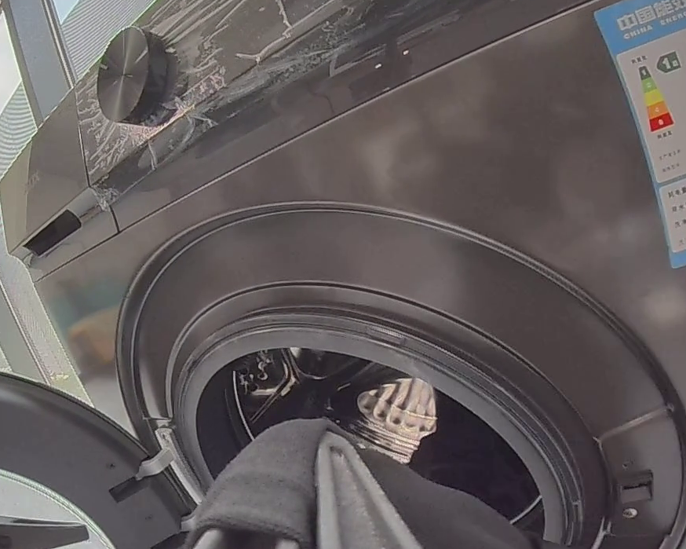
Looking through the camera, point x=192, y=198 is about twenty-three centimetres away.
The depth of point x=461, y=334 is twenty-one centimetres.
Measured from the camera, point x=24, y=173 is thirty-one centimetres away.
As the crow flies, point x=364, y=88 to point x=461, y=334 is thirteen centimetres.
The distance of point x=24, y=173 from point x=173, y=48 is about twenty-four centimetres.
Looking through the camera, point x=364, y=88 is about seventeen centimetres away.
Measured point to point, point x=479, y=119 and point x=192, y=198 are seventeen centimetres apart.
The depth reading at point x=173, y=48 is twenty centimetres.
